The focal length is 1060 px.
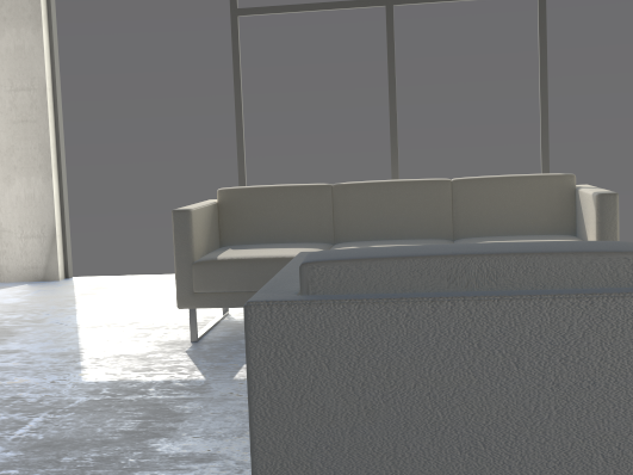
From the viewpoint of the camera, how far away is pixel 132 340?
15.6 ft

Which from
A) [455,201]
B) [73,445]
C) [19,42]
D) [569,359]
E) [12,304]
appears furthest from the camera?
[19,42]

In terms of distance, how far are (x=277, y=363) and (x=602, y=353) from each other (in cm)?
52

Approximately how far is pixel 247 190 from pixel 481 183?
112cm

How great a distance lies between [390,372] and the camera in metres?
1.72

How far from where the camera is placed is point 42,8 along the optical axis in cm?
701

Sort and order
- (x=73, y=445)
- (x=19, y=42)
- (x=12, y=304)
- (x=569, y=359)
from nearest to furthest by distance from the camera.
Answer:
(x=569, y=359) → (x=73, y=445) → (x=12, y=304) → (x=19, y=42)

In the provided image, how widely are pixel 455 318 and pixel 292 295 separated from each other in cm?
28

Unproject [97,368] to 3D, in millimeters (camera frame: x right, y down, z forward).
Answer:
(-876, 522, 4170)

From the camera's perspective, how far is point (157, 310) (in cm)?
562

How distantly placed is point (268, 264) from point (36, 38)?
330 centimetres

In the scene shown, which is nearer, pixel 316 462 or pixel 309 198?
pixel 316 462

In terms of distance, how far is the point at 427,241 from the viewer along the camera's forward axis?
4.89 meters

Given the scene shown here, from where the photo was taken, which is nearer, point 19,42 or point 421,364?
point 421,364

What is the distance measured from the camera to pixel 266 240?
5.17m

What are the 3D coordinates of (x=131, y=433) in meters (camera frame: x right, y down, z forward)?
(-0.56, 0.60, 3.17)

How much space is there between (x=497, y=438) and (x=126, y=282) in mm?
5435

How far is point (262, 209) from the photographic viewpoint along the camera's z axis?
5155 mm

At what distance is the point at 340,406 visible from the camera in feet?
5.70

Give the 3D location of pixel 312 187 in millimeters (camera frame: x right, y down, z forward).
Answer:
(-19, -239, 5127)

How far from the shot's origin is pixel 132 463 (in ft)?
9.41

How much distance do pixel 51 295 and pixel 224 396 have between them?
3111 millimetres
